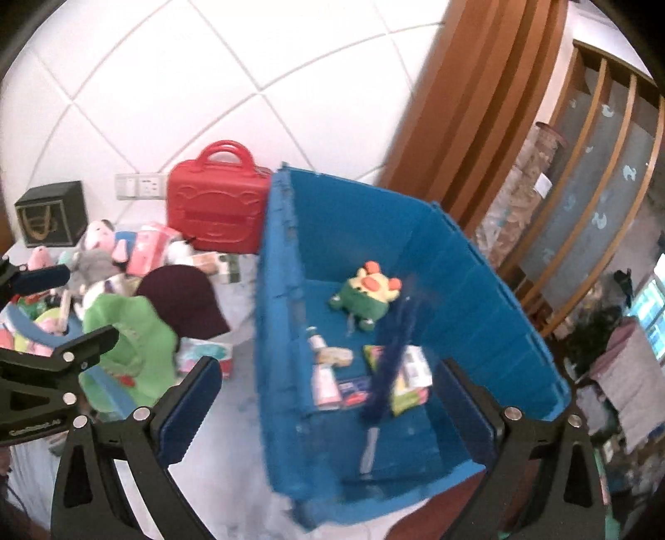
Let me know the depth of point (383, 337). I need it in inches.
Answer:
Roughly 23.5 in.
please estimate depth for point (353, 376)
I need it in inches.
Answer:
Looks like 20.6 in.
How far from the camera would you say point (249, 459) is? I need it in inches.
Answer:
Roughly 13.3 in.
I'd like the distance from the camera to point (165, 136). I need it in inches.
Answer:
Looks like 20.3 in.
Tell me whether point (334, 430) is closer to the camera than point (396, 73). Return a boolean.
Answer:
true
Estimate the distance between the camera and point (429, 361). I need it in inches.
Answer:
That's 20.9 in.
